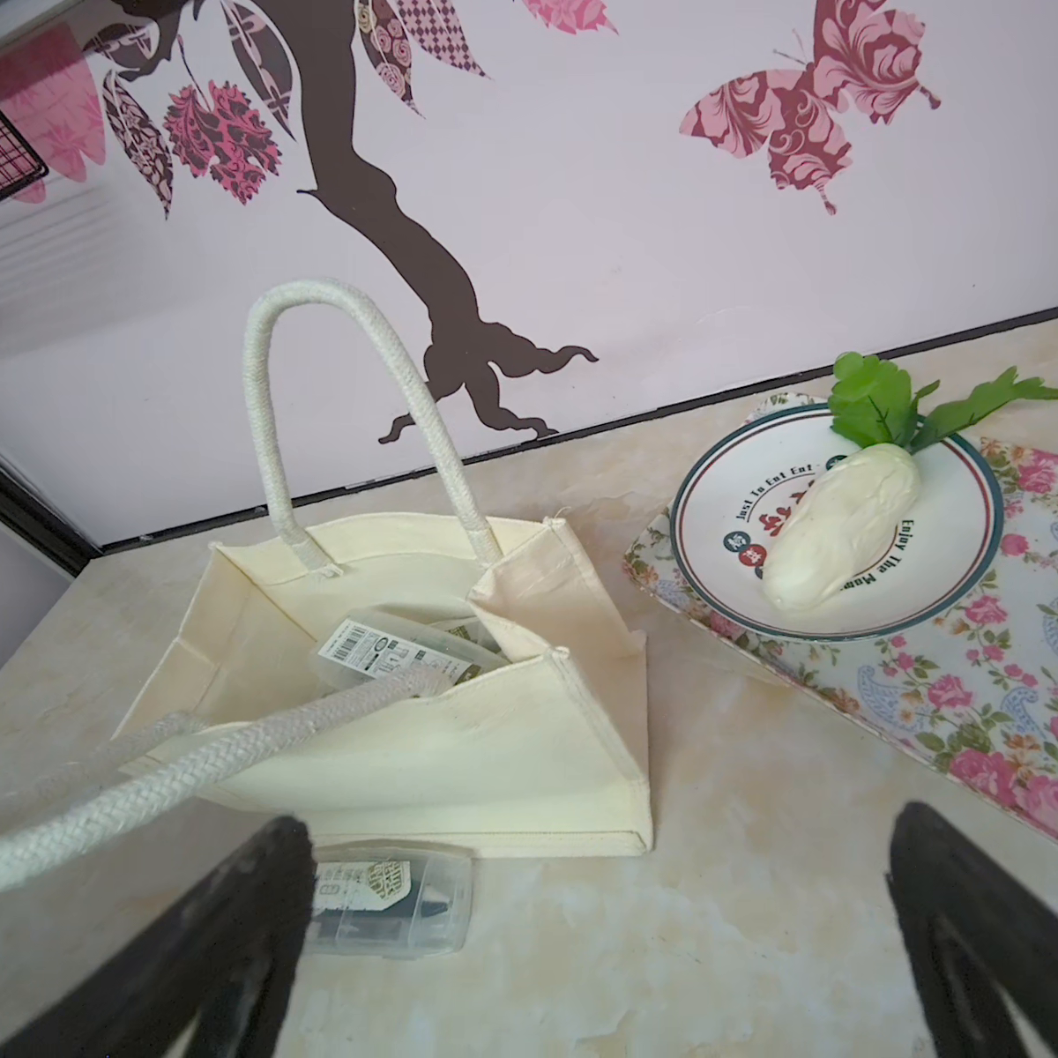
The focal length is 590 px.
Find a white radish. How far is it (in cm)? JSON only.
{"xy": [837, 534], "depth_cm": 34.0}
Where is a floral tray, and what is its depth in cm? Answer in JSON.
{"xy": [1048, 692], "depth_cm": 29.7}
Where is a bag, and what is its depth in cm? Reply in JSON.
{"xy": [508, 765], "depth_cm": 27.3}
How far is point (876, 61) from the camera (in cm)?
42.8
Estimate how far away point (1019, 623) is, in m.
0.323
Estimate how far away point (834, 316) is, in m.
0.537
